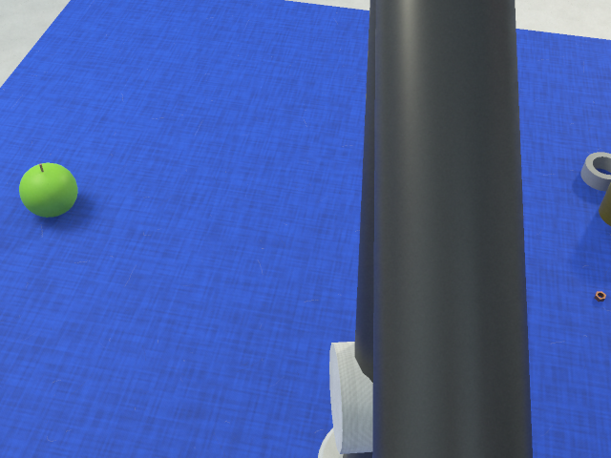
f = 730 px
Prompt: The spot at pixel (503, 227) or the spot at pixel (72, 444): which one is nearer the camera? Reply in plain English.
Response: Pretty sure it's the spot at pixel (503, 227).

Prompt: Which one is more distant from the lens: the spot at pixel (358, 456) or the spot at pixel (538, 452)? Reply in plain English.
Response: My answer is the spot at pixel (538, 452).

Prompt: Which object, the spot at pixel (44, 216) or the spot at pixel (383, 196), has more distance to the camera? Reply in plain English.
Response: Looks like the spot at pixel (44, 216).

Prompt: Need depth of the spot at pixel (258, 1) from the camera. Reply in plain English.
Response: Looks like 1133 millimeters.

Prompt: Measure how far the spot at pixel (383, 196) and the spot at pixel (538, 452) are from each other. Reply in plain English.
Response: Roughly 448 millimeters in a straight line.

